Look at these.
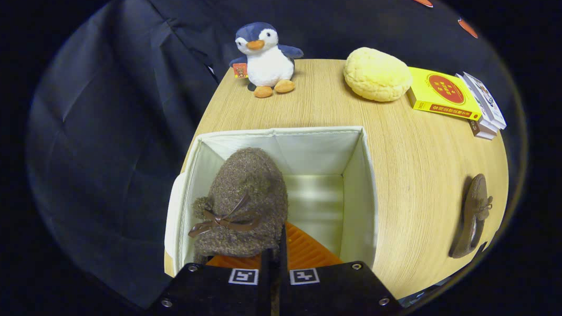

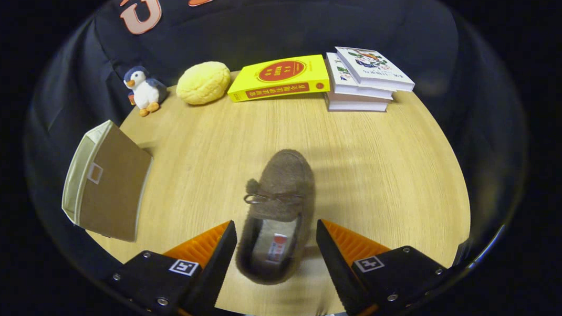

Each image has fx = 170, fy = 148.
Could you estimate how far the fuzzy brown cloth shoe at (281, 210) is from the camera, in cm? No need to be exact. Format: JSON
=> {"answer_cm": 20}
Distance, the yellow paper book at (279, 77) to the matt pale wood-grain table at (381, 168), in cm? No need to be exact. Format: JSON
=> {"answer_cm": 33}
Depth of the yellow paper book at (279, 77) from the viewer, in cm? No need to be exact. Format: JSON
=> {"answer_cm": 39}
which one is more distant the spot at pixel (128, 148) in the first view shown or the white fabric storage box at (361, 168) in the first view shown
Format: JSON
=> {"answer": "spot at pixel (128, 148) in the first view shown"}
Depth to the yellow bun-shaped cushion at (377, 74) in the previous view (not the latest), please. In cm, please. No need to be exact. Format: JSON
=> {"answer_cm": 27}
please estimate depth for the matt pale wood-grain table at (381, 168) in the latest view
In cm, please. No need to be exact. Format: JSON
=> {"answer_cm": 28}
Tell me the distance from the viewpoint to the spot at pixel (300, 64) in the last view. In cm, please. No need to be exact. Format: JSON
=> {"answer_cm": 41}
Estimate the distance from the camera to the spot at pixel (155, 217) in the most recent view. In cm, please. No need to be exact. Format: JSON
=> {"answer_cm": 27}
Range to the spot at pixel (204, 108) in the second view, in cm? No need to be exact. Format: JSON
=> {"answer_cm": 45}
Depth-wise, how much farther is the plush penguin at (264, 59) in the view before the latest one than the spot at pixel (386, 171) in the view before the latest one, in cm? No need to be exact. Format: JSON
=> {"answer_cm": 5}
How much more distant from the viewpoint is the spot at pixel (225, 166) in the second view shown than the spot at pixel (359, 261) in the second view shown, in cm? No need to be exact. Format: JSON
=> {"answer_cm": 26}
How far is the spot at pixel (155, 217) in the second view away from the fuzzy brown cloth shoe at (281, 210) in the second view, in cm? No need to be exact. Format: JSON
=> {"answer_cm": 29}
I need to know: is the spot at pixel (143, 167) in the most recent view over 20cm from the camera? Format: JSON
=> {"answer": true}
